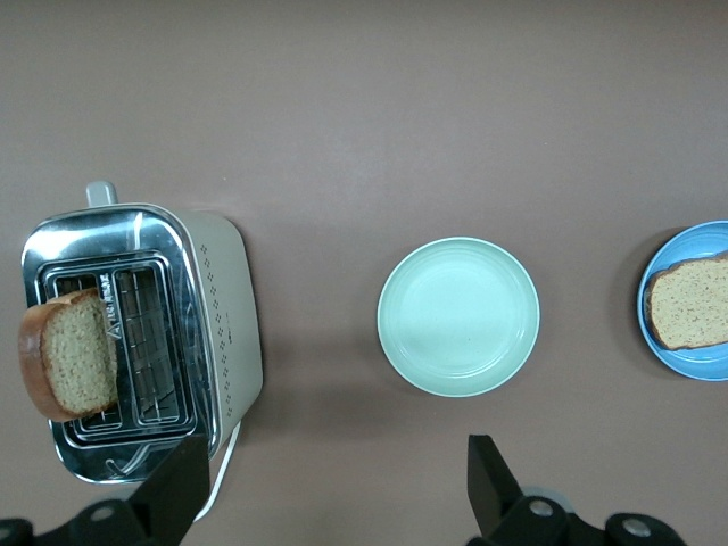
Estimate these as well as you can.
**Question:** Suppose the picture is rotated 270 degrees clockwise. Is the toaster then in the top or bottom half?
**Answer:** bottom

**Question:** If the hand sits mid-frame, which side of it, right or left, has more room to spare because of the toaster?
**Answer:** right

